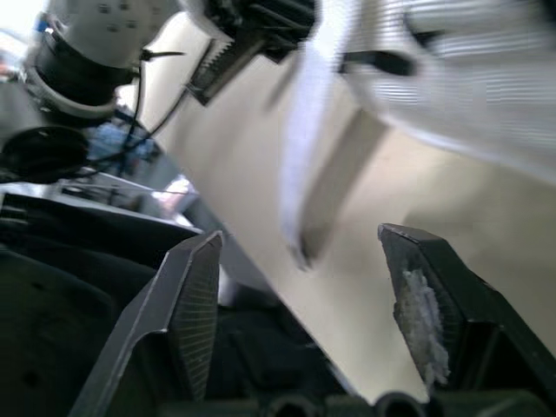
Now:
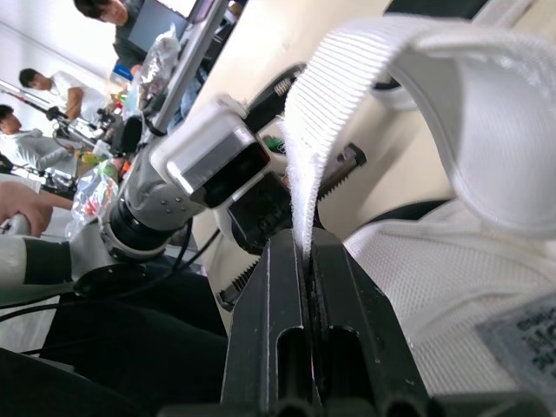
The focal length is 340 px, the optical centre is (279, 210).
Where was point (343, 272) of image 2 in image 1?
on the gripper
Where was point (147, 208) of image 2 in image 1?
[82, 22]
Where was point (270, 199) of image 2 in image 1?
out of view
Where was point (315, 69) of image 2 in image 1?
out of view
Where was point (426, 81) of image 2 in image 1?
out of view
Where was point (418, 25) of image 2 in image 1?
out of view
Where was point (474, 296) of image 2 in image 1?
out of view
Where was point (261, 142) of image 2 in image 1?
out of view
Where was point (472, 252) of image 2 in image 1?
out of view
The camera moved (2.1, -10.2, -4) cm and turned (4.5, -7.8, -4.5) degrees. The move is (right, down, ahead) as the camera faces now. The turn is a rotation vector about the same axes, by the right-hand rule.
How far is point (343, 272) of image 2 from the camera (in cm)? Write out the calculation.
In image 1: it moves with the camera, so can't triangulate
Estimated depth ≈ 7.2 cm
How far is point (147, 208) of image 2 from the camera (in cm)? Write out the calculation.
In image 1: (82, 22)
Lens distortion: small
With the camera's turn undone = (82, 22) rotated by (-4.5, 7.8, 4.5) degrees = (158, 54)
Parallax in y = 54 - 208 = -154 px
Pixels from centre = 54 - 210 = -156 px
Depth = (focal length · move down - pixels from centre · move ahead) / parallax = (340 · (-10.2) - (-156) · (-4)) / (-154) = (-3468 - 624) / (-154) = -4092 / (-154) = 26.6 cm
